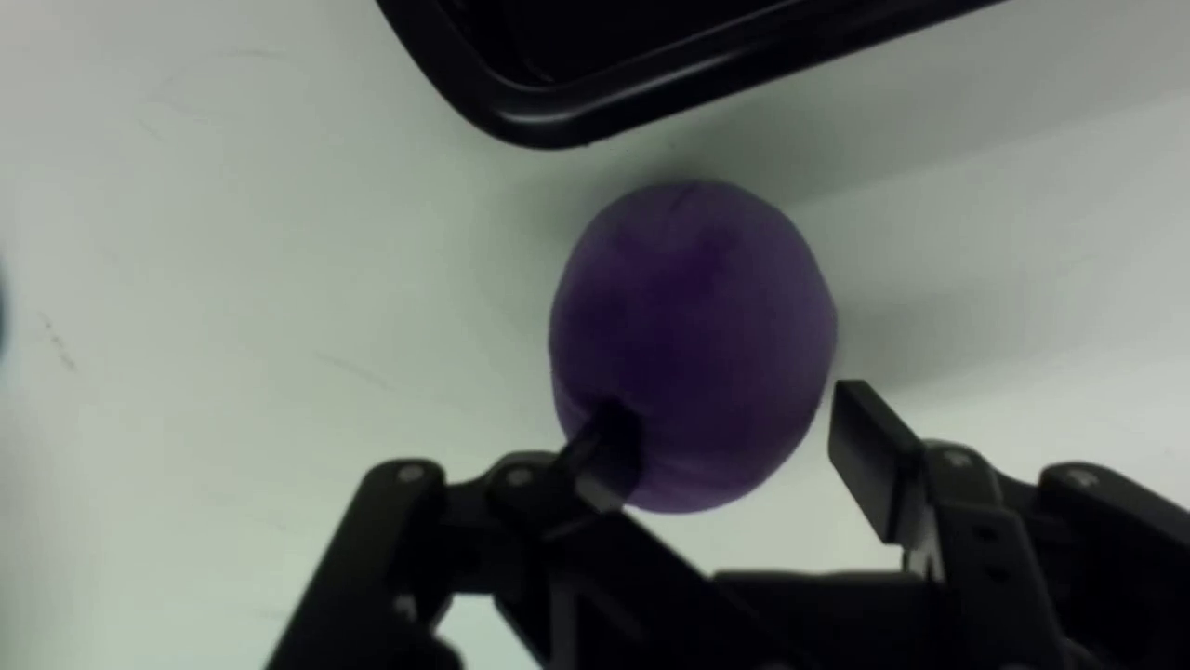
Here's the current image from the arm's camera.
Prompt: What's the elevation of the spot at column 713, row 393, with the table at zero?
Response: Its height is 2.2 inches.

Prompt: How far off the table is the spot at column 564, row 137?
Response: Its height is 1.3 inches.

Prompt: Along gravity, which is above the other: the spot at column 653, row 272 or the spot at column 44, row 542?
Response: It's the spot at column 653, row 272.

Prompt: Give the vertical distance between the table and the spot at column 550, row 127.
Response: It's 1.4 inches up.

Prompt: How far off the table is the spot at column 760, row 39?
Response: It's 1.4 inches up.

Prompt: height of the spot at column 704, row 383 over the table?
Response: It's 2.2 inches up.

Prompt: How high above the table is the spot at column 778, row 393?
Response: It's 1.9 inches up.

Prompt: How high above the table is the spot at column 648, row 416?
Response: Its height is 2.3 inches.

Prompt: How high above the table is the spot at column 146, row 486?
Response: It's 0.0 inches up.

